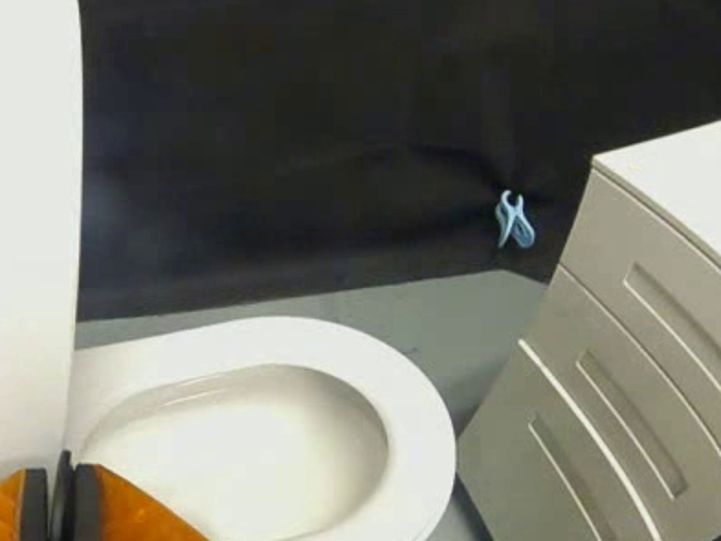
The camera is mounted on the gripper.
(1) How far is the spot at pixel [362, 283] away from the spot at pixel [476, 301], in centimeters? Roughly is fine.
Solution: Approx. 28 centimeters.
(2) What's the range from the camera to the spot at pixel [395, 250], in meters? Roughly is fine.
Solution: Approx. 1.40 meters.
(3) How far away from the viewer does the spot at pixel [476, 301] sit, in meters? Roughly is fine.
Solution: Approx. 1.38 meters.
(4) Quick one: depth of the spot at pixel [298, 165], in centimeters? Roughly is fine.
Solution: Approx. 114 centimeters.
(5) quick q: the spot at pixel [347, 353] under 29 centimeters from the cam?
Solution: No.
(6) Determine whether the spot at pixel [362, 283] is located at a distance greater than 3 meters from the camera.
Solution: No.
